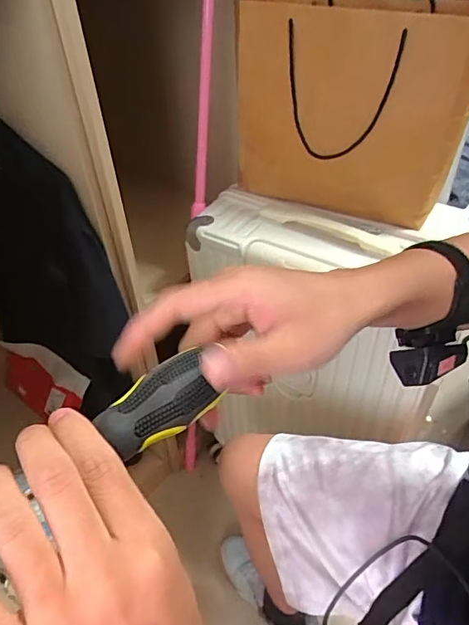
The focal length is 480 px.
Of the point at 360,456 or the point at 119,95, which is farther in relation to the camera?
the point at 119,95

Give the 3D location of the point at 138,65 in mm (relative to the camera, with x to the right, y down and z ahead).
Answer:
(-155, -397, 799)

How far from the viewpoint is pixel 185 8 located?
749 millimetres

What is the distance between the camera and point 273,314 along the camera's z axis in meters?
0.252

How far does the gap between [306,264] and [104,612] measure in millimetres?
568

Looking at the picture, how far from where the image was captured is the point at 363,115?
0.668 meters

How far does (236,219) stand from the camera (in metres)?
0.762

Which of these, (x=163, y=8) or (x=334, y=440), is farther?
(x=163, y=8)

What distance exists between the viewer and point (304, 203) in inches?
29.33

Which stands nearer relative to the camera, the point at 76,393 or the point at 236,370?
the point at 236,370

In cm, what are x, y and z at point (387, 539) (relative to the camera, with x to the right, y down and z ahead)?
(16.9, 25.2, 52.5)

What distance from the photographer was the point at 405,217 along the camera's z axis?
2.334 feet

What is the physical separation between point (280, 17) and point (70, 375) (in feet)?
2.728

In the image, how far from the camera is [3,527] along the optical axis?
0.549ft

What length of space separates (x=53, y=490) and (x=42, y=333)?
885 mm

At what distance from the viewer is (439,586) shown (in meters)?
0.443

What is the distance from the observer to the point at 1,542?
0.542 feet

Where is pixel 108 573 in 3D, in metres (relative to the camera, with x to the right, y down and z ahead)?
(-0.045, 0.093, 0.169)

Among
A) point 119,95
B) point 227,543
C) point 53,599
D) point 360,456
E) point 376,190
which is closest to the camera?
point 53,599

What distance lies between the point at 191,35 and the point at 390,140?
400mm

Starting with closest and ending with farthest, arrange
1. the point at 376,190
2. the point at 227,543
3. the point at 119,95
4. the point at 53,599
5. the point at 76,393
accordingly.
the point at 53,599, the point at 376,190, the point at 119,95, the point at 227,543, the point at 76,393

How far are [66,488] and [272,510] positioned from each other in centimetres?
48.2

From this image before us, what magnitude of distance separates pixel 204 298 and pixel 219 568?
932mm
